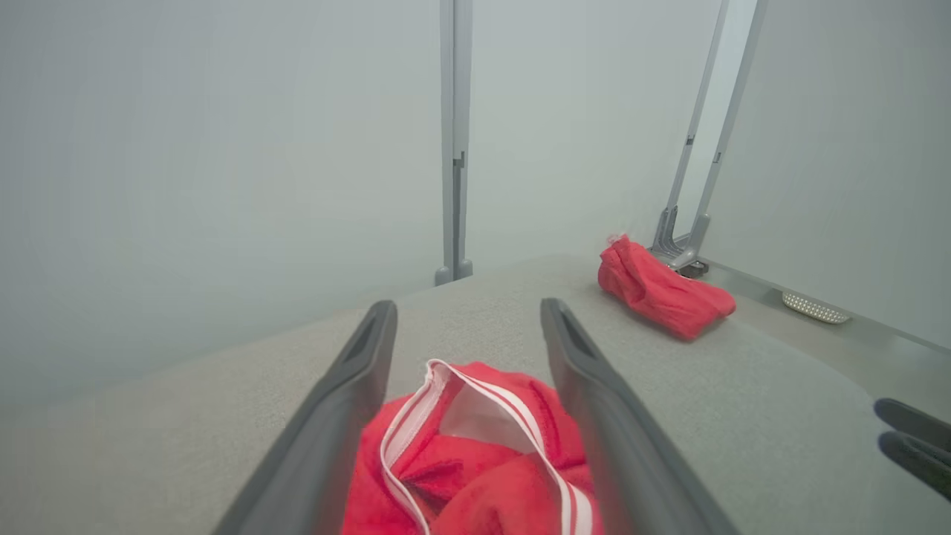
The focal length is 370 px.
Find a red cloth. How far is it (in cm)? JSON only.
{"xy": [674, 299], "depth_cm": 42.6}
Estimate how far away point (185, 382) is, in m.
0.346
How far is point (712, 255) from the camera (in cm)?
127.9
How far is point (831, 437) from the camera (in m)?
0.315
